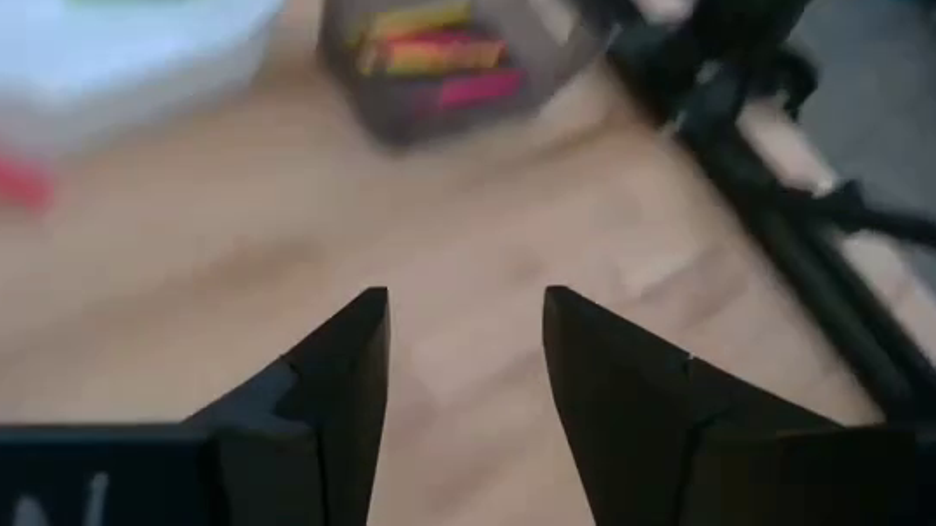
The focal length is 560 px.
fingertips to the pink marker located at [462, 91], forward component along the tool axis only? Tell me briefly.
Looks like 376 millimeters.
